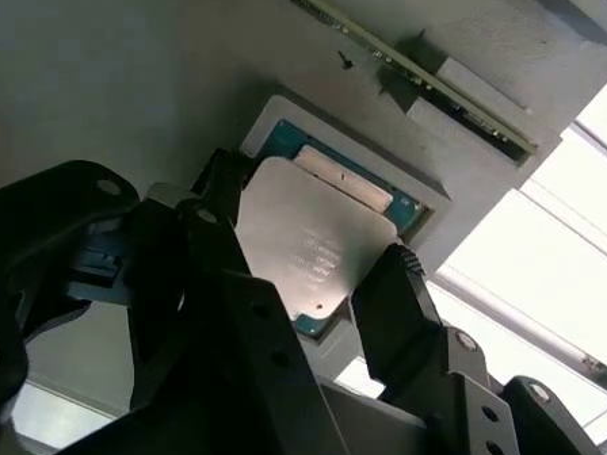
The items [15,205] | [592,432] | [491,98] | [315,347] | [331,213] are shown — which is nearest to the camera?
[15,205]

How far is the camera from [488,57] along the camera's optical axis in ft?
0.458

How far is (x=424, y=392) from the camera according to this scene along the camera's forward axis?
0.353 feet

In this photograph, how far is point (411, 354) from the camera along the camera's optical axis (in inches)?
4.98

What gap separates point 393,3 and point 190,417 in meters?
0.107

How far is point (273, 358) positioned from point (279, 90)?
0.269 feet

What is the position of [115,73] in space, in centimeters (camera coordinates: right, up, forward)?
(-4.8, 3.9, 13.6)

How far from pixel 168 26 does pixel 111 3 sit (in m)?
0.014

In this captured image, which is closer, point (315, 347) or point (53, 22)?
point (53, 22)

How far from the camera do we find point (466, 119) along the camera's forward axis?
0.126 meters

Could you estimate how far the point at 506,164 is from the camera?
12.9cm

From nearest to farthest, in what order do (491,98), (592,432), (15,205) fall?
(15,205) → (491,98) → (592,432)

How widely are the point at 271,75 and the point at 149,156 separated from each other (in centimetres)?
4.0

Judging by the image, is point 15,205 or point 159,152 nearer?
point 15,205

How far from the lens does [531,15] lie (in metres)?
0.135

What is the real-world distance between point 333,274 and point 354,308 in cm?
1.2

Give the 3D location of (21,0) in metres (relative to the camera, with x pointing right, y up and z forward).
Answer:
(-0.068, 0.055, 0.127)

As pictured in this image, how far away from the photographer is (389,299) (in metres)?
0.143

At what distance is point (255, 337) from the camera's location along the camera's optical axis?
0.264 feet

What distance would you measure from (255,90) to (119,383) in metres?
0.116

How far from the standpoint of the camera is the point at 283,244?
0.146 m

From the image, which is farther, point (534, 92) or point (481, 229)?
point (481, 229)

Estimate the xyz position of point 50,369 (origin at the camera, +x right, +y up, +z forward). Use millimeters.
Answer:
(-89, -50, 181)
